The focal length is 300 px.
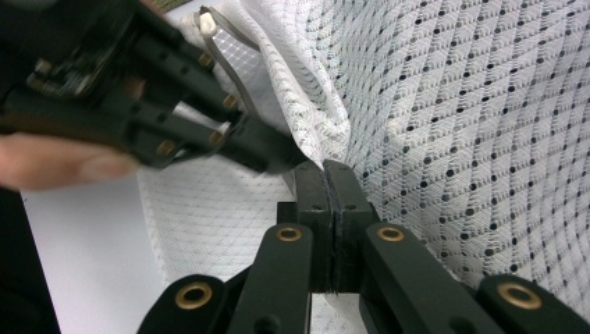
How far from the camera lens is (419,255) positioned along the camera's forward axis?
62 millimetres

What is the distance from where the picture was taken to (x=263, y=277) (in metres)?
0.057

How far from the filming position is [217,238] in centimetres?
18.2

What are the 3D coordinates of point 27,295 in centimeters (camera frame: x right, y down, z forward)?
(-24.7, 11.9, 27.8)

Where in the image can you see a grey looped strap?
(227, 59)

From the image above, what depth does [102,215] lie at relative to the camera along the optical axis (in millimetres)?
194

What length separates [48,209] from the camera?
0.650 feet

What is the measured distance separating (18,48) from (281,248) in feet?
0.335

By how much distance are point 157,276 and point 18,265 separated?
0.208 m

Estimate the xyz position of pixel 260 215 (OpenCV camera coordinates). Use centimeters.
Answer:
(-2.1, 3.0, 18.8)

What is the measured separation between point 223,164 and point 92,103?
0.096 metres

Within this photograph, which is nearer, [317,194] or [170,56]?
[317,194]

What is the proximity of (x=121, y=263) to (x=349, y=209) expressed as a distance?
160 millimetres

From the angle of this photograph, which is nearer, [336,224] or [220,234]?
[336,224]

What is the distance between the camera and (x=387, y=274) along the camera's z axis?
0.058m

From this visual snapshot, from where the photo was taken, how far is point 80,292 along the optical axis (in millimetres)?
172

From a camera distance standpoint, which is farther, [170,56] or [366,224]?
[170,56]

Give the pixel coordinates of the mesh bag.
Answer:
(388, 105)

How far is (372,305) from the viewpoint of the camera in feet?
0.227
